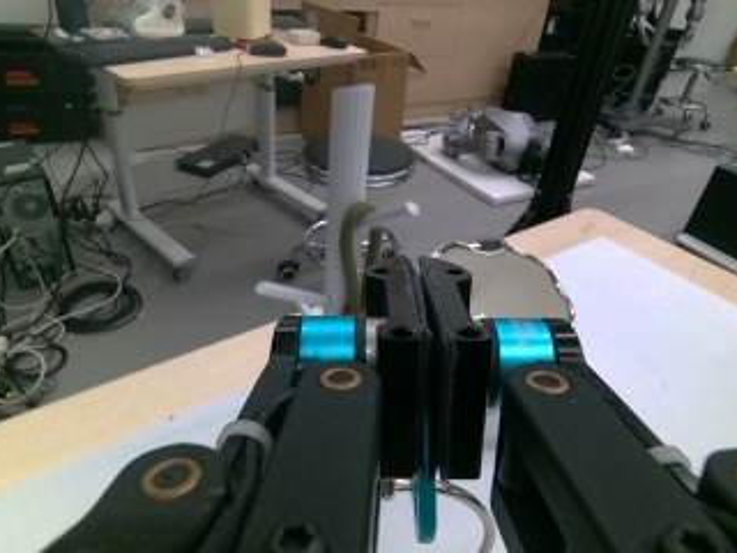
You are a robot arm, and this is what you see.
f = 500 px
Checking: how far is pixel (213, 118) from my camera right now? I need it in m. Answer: 1.82 m.
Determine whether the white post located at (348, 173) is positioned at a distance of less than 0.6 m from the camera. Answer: Yes.
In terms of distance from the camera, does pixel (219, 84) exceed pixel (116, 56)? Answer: Yes.
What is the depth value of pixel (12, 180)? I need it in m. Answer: 1.31 m.
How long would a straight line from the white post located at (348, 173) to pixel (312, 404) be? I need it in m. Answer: 0.20 m.
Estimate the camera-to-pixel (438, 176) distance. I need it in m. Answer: 2.40 m.
